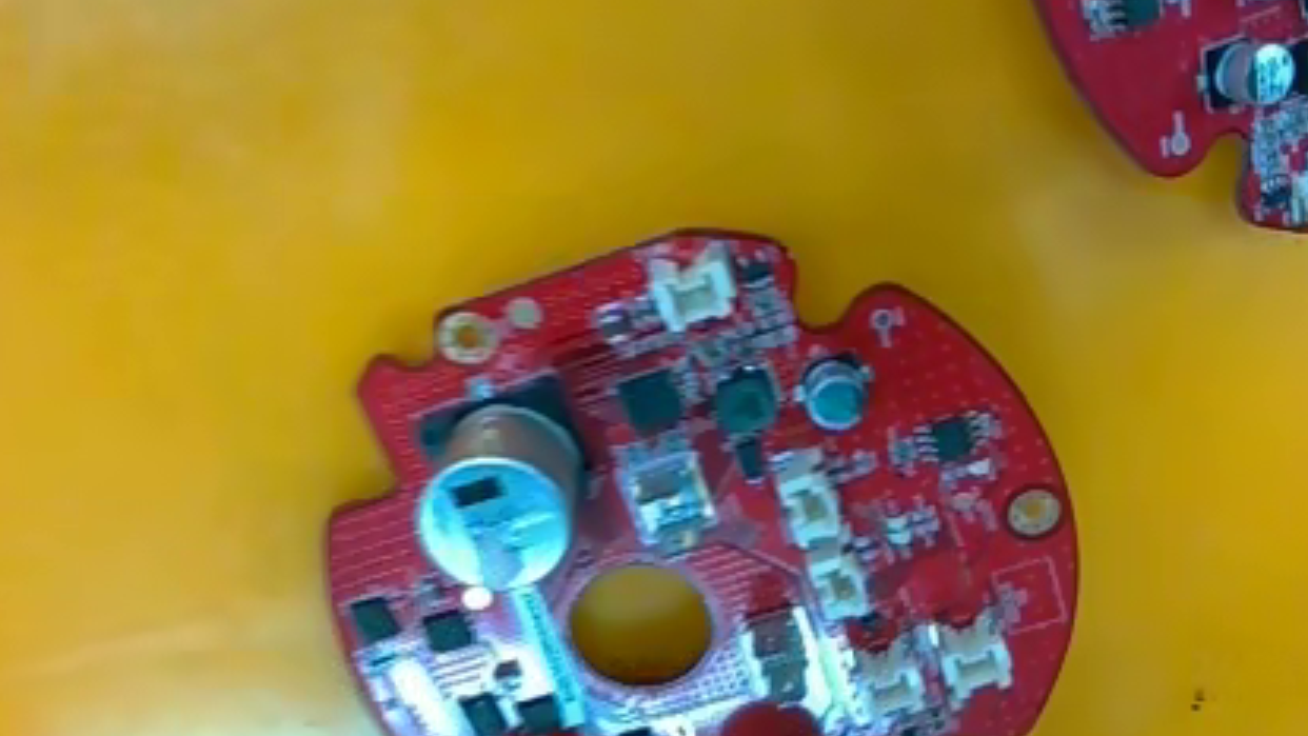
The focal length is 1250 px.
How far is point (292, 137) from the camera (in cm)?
13.3
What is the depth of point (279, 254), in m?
0.14
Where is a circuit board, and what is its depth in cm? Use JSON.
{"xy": [699, 579], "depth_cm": 15.2}
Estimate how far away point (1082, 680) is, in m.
0.18
